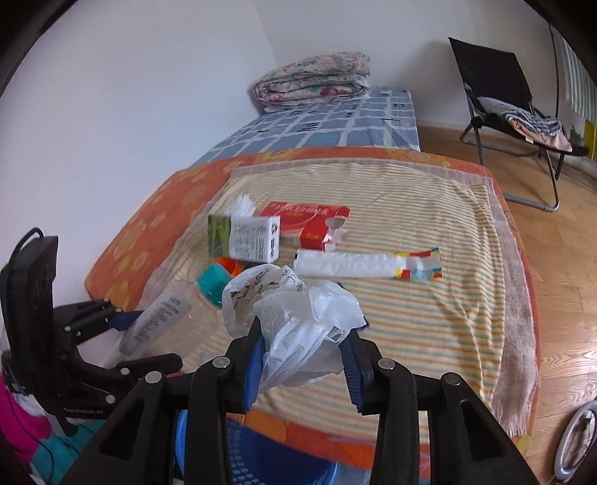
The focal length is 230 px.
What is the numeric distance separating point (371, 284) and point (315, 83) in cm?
134.2

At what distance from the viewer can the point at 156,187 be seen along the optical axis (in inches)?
33.31

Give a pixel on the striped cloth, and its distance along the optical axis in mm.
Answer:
[410,328], 233 mm

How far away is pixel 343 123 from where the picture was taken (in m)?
0.803

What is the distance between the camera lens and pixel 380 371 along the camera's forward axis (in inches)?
2.90

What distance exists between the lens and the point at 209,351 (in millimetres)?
275

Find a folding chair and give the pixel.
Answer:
(496, 93)

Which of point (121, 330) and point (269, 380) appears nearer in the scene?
point (269, 380)

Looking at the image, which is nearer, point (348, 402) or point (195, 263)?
point (348, 402)

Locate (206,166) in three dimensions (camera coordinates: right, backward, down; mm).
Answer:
(-362, -778, -354)

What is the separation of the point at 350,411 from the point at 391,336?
95 millimetres

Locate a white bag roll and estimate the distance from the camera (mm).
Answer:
(354, 265), 294 mm

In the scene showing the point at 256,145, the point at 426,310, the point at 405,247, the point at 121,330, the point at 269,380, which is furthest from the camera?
the point at 256,145

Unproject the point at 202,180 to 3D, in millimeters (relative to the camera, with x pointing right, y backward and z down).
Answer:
(-326, -685, -261)

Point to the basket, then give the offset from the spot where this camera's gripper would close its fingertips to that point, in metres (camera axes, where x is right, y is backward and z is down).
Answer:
(242,451), offset (-0.067, -0.058, 0.184)

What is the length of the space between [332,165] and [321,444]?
1.677ft

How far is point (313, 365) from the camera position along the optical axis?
0.346 ft

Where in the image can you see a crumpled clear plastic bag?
[294, 313]

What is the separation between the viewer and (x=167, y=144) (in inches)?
33.03

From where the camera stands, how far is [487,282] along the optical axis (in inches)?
9.24

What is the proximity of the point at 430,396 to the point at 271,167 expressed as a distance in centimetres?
58.1

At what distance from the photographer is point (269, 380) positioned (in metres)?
0.099
